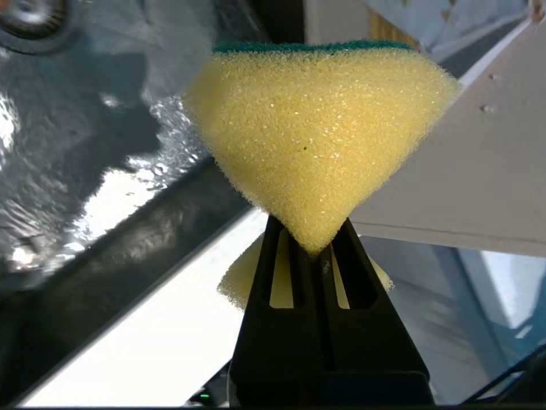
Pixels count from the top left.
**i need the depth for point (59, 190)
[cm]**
45.4

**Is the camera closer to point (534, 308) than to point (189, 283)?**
nope

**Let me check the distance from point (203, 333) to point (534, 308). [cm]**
56.7

